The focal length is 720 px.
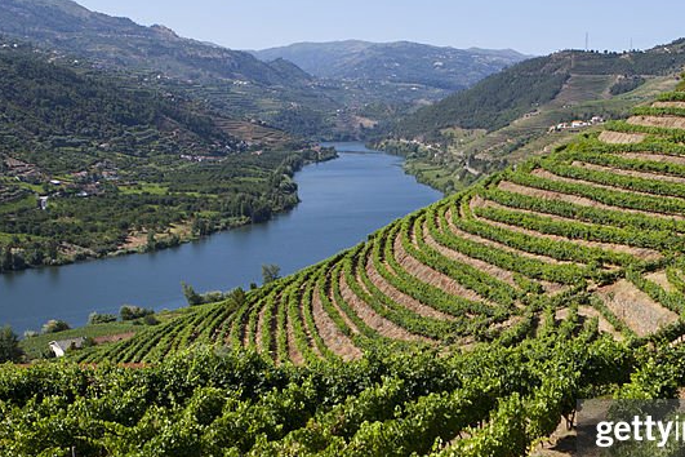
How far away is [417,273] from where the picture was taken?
6239 cm

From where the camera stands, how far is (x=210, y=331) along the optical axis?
3097 inches

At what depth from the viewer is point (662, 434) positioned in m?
19.7

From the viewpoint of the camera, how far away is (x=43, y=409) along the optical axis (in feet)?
107

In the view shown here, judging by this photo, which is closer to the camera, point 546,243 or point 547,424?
point 547,424

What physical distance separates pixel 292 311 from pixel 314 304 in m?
2.57

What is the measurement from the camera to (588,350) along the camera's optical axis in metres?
29.9

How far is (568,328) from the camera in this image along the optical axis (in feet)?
132

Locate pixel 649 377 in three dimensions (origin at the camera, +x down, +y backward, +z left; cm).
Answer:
(565, -2565, -1170)

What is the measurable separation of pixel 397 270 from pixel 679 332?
110 ft

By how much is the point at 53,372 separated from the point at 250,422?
15.0 metres

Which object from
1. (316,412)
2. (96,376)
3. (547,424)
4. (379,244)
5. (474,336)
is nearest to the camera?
(547,424)

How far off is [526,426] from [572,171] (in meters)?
47.8

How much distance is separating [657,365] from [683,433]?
8206 mm

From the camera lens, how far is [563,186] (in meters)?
63.5

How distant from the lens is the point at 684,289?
3927 cm

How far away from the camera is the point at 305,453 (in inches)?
896

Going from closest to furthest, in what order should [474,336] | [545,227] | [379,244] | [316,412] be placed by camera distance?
[316,412] → [474,336] → [545,227] → [379,244]

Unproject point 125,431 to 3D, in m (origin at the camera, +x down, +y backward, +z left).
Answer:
(7.62, -27.47, 7.96)

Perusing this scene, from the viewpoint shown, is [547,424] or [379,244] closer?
[547,424]

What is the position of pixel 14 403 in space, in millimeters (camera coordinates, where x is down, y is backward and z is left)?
(8233, -35143, 15001)

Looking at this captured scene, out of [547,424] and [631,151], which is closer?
[547,424]

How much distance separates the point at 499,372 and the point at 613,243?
25909 millimetres
